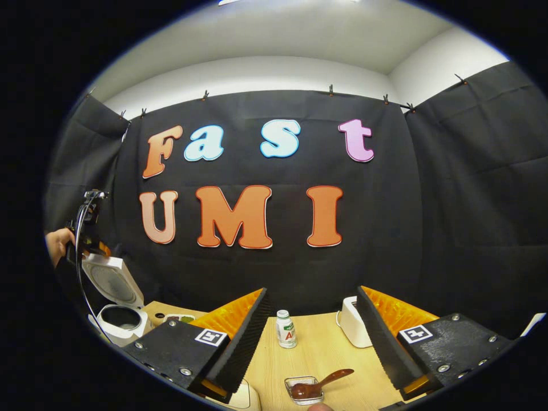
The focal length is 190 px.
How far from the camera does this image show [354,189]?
87.2cm

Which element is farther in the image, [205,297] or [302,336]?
[205,297]

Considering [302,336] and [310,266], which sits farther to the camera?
[310,266]

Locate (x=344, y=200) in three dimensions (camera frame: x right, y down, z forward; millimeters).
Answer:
(349, -32, 866)

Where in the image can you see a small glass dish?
(304, 379)

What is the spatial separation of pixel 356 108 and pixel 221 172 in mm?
940

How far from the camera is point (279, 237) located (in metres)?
0.870

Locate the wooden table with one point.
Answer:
(319, 354)

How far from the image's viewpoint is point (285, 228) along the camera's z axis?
871 millimetres

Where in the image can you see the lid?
(113,278)

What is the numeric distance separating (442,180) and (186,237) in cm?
143.4

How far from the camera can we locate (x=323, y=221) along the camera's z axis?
851 mm

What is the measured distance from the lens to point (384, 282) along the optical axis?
0.777 m

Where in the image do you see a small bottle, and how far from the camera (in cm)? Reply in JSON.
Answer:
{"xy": [286, 335], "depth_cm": 46.9}

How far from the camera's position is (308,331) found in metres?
0.580

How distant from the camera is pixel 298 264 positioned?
0.853 m

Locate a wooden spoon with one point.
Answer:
(342, 374)

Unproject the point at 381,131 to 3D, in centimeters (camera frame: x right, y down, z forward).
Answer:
(64.0, -54.2, 91.5)

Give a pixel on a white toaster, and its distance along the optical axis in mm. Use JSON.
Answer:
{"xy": [351, 330], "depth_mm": 442}

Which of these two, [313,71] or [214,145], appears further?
[313,71]

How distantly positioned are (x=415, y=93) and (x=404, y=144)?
0.783m

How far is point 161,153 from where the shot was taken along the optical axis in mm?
943

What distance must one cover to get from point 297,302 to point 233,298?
351mm
